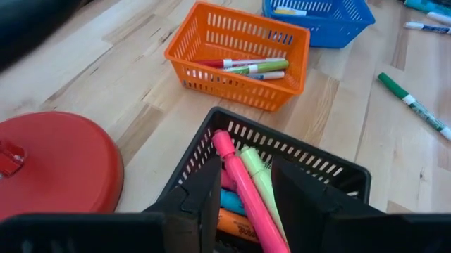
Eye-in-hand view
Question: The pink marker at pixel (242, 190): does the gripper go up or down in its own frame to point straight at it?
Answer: Go down.

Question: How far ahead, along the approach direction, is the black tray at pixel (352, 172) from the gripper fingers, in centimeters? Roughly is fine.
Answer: The black tray at pixel (352, 172): 8 centimeters.

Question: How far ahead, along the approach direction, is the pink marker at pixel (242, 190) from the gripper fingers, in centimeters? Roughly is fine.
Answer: The pink marker at pixel (242, 190): 7 centimeters.

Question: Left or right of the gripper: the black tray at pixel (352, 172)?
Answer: I'm going with right.

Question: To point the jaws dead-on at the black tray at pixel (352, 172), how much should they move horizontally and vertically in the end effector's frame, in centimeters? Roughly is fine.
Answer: You'd move 10 centimeters to the right and 5 centimeters down.

